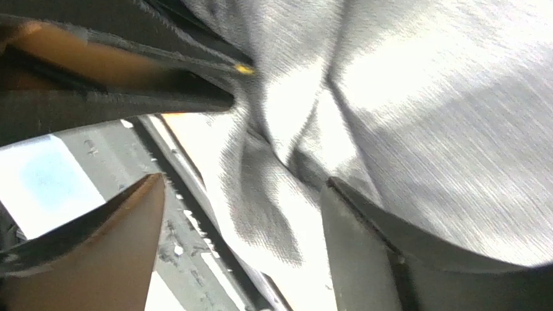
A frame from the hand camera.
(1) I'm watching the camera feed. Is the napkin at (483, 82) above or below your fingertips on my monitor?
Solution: above
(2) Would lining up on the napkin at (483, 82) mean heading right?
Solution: yes
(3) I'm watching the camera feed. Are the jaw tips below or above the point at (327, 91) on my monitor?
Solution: below
